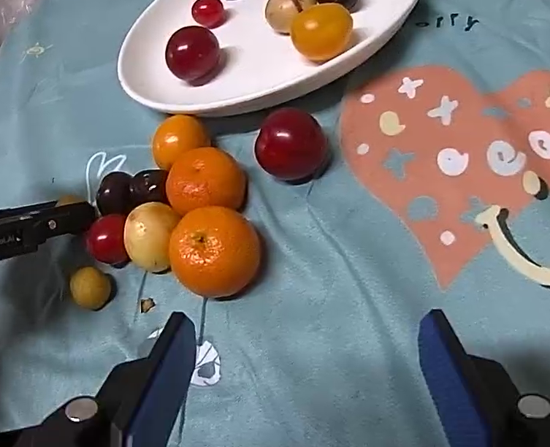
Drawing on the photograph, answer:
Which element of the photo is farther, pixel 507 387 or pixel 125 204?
pixel 125 204

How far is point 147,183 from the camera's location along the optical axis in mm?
263

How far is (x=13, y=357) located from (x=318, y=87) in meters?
0.274

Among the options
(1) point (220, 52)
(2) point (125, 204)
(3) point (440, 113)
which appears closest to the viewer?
(3) point (440, 113)

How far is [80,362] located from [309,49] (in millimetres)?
241

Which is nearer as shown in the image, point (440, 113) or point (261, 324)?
point (261, 324)

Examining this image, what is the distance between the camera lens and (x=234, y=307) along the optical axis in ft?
0.738

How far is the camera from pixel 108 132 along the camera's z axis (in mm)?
350

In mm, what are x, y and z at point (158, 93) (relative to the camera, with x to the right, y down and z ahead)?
(-90, -98, 324)

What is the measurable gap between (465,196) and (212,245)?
0.408 feet

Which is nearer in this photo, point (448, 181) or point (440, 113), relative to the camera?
point (448, 181)

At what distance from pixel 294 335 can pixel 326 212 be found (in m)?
0.067

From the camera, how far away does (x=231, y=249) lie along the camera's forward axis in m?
0.209

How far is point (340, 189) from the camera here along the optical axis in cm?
23.6

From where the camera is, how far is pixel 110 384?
0.087 metres

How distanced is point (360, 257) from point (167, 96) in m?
0.197

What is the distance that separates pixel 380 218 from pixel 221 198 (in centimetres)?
8.5

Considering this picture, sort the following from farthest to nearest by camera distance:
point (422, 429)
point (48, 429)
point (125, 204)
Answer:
point (125, 204) > point (422, 429) > point (48, 429)

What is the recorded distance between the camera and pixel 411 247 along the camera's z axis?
0.206 m

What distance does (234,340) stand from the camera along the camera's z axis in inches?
8.51

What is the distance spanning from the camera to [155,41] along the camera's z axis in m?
0.372

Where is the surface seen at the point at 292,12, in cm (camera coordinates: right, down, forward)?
(1.1, -15.3, 30.1)

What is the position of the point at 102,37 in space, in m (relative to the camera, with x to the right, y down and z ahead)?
(-0.200, -0.208, 0.454)
